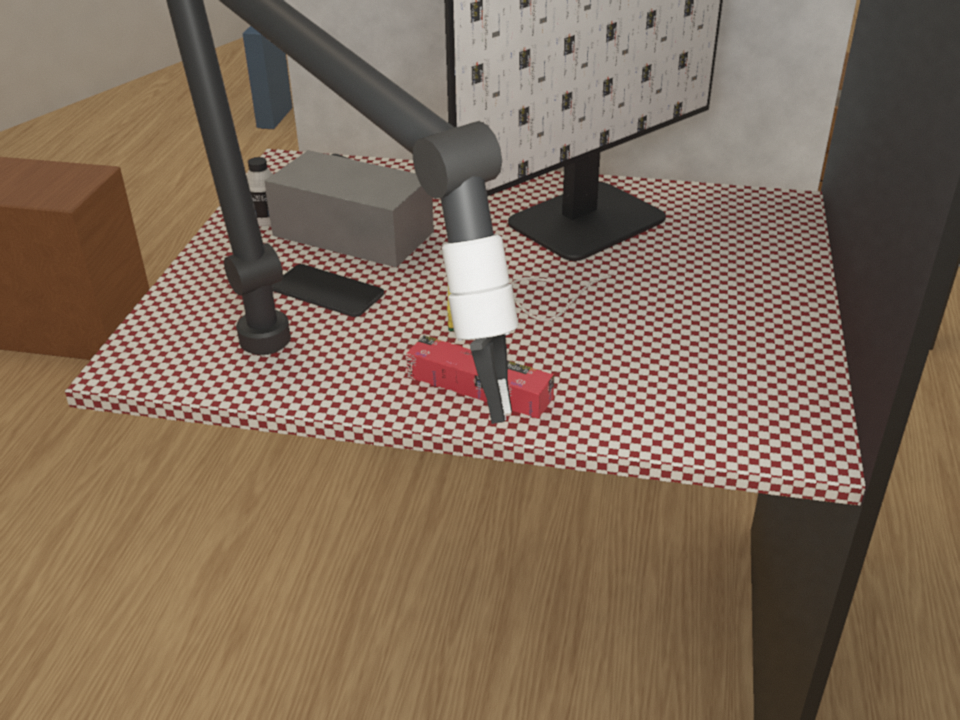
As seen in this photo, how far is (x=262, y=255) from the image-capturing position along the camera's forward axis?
132.3 centimetres

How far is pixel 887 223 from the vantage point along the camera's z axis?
3.942 ft

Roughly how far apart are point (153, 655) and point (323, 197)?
102.0 centimetres

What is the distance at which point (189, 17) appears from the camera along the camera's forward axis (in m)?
1.18

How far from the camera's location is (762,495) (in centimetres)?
210.3

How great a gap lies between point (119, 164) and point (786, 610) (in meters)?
2.99

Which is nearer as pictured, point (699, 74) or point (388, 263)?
point (388, 263)

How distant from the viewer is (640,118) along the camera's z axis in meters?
1.63

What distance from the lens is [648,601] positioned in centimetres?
209.6

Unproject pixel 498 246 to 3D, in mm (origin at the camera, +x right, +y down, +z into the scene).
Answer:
(16, -99, 893)

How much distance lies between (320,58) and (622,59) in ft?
2.27

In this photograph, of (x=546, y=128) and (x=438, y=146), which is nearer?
(x=438, y=146)

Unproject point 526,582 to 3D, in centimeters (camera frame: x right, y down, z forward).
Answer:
(9.7, 46.3, 214.1)

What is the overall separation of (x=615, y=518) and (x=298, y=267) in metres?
1.05

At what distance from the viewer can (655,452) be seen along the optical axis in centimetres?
122.0

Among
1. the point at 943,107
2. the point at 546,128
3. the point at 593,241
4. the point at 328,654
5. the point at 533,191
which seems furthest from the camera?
the point at 328,654

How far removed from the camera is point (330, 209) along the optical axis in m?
1.56

